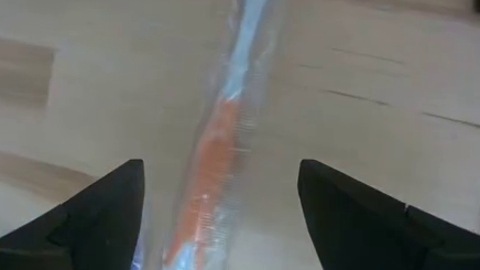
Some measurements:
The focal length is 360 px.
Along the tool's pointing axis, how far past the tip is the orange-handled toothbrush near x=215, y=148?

I'd say 1.4 cm.

